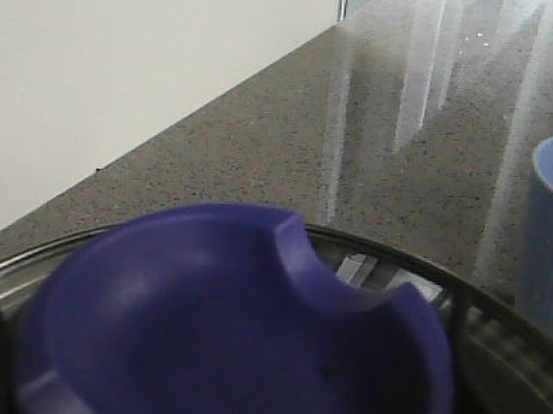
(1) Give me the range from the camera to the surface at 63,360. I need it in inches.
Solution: 3.9 inches
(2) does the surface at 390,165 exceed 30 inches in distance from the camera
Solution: No
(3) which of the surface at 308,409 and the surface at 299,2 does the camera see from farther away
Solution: The surface at 299,2
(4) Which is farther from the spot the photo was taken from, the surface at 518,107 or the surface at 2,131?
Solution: The surface at 518,107
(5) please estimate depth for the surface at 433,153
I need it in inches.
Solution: 21.5 inches
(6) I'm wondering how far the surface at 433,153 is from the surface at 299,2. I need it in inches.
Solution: 8.4 inches
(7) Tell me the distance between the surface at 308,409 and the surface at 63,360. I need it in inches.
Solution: 1.4 inches
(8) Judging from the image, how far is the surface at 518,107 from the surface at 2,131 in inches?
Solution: 16.8 inches
